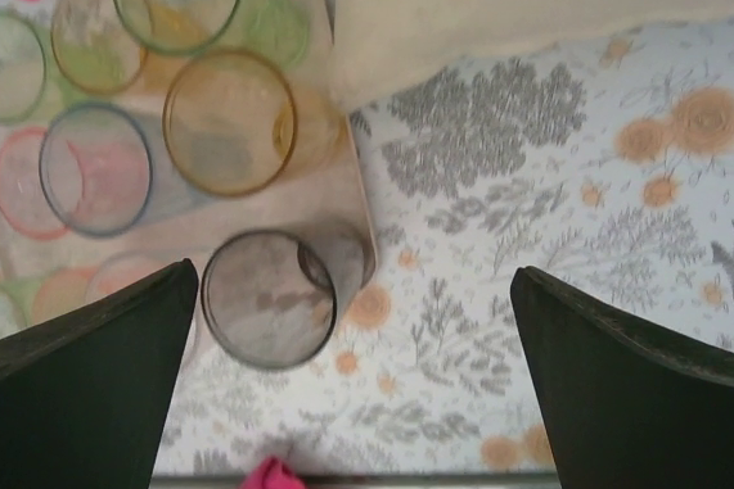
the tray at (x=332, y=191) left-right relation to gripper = Left
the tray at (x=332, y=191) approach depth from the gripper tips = 20 centimeters
